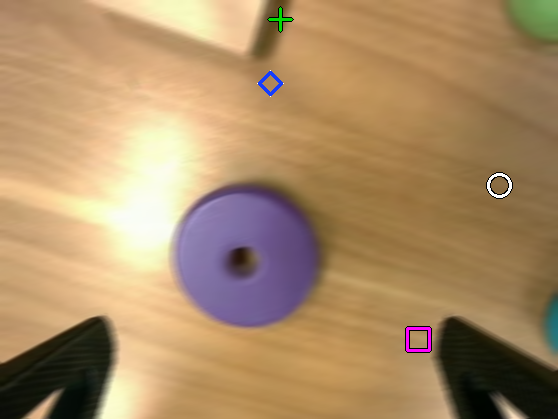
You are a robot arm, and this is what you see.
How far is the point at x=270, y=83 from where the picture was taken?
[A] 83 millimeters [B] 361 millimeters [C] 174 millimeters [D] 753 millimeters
C
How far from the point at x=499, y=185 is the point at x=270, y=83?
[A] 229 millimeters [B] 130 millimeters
B
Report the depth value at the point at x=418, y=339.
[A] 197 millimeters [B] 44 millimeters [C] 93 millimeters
A
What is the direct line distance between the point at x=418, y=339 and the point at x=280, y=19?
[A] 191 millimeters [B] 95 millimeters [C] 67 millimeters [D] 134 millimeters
A
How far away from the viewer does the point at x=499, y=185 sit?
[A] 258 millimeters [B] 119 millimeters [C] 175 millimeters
C
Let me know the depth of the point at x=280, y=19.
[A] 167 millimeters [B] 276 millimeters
A
